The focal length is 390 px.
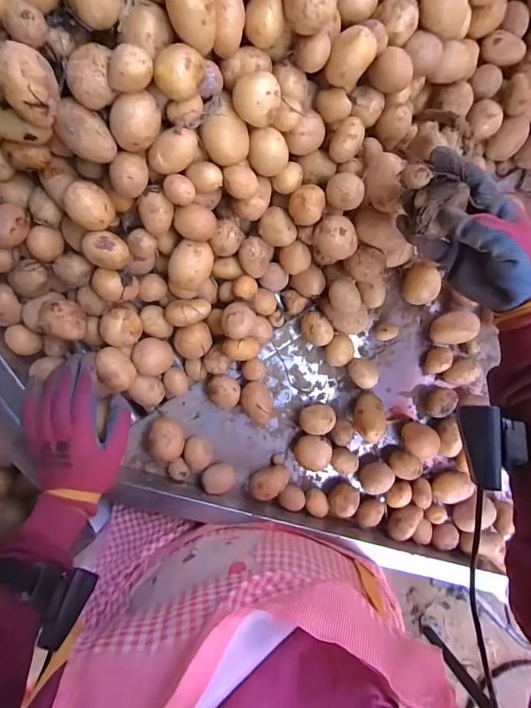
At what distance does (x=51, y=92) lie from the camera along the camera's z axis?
1.068 feet

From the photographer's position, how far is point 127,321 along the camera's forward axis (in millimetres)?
448

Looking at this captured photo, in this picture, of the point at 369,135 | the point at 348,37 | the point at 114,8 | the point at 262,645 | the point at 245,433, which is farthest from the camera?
the point at 245,433

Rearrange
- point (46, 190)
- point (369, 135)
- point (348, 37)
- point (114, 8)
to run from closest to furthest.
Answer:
point (114, 8) < point (348, 37) < point (46, 190) < point (369, 135)

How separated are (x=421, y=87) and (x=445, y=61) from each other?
1.31 inches

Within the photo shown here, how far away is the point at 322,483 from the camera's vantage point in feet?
1.742

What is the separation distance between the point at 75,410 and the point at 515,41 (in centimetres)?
66.3

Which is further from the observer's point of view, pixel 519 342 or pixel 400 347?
pixel 400 347

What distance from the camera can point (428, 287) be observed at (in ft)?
1.604

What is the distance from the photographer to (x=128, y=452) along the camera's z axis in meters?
0.504

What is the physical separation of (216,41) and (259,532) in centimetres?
49.0

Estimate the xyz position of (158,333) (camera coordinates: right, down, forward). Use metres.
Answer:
(-0.131, -0.025, 0.478)

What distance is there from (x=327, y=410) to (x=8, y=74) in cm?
44.6

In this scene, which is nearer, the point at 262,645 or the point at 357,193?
the point at 262,645

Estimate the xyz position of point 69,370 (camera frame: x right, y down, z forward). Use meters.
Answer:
(-0.219, 0.019, 0.436)

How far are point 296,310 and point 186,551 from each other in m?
0.308

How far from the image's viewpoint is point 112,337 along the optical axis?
0.443 m

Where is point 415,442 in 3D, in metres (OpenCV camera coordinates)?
(0.195, 0.116, 0.505)

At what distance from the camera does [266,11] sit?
345 millimetres

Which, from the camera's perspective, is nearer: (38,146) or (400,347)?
(38,146)

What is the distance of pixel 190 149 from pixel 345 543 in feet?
1.591

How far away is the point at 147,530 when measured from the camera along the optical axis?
496 millimetres

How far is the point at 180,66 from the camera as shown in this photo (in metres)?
0.325
